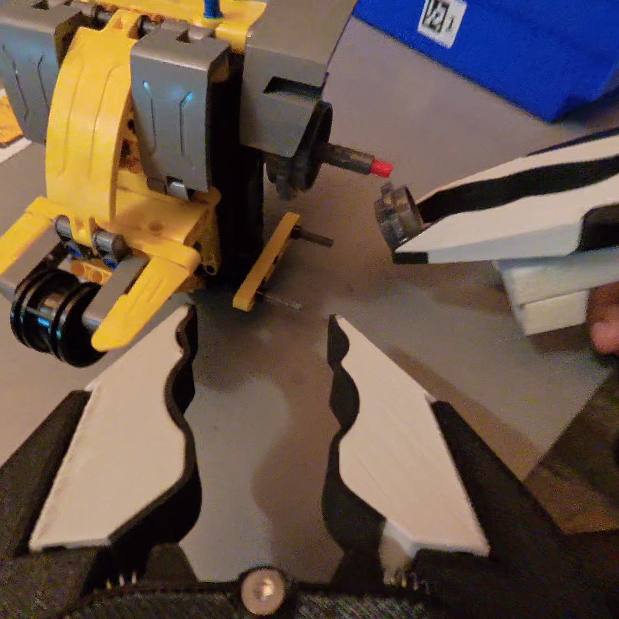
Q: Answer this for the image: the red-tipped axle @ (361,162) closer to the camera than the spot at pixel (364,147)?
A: Yep
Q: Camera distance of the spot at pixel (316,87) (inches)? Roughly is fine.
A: 5 in
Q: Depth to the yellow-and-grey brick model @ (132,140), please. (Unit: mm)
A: 122 mm
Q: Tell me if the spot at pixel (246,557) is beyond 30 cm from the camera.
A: Nope
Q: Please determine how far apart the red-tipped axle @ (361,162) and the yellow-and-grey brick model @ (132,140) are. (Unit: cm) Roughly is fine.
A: 8 cm
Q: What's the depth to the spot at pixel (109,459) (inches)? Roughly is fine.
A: 3 in
